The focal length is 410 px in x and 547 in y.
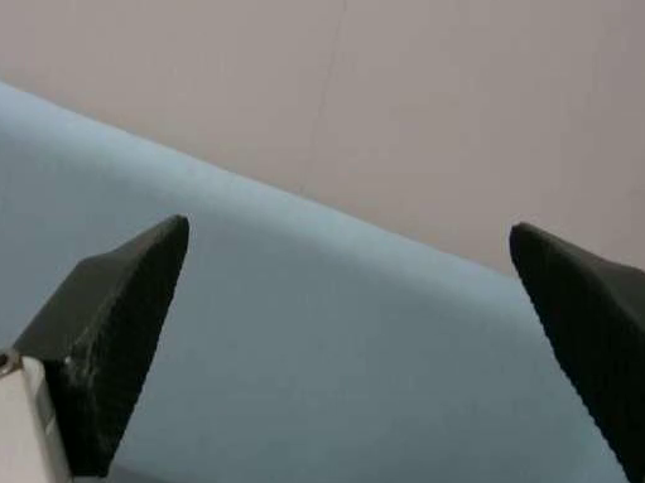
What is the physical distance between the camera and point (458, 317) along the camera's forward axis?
0.301 m

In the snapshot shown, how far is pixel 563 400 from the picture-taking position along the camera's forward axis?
1.000 feet

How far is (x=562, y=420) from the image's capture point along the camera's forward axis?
30.8 cm

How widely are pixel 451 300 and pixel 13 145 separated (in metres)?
0.328

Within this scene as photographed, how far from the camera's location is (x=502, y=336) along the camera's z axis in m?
0.302

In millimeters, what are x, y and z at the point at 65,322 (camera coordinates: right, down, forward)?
(-51, 12, 79)

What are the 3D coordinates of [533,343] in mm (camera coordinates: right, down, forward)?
(155, 56, 304)

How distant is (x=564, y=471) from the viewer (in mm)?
315

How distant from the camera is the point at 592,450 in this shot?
0.314 meters

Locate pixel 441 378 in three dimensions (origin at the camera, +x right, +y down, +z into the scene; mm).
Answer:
(90, 78, 313)

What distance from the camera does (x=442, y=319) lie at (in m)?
0.303

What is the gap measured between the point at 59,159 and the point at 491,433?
352mm

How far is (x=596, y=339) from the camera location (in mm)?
94

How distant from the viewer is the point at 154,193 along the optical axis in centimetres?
28.7

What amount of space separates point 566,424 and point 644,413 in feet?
0.875
